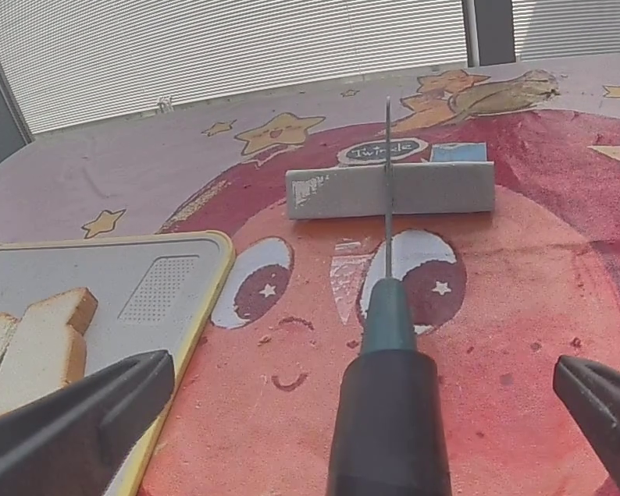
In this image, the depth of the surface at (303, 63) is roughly 81 cm.
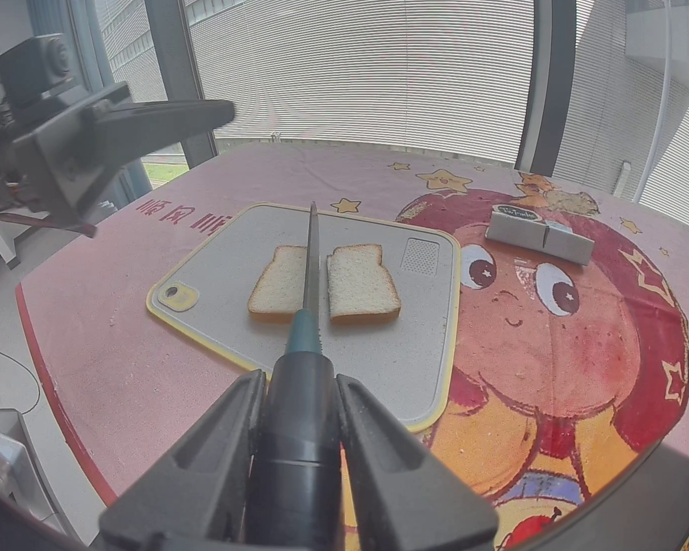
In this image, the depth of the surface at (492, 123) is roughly 67 cm.
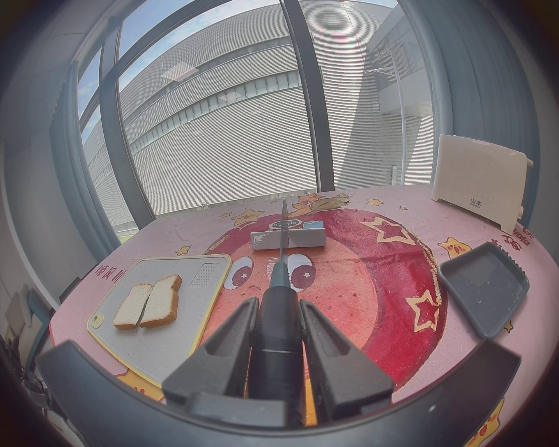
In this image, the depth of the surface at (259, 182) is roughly 81 cm.
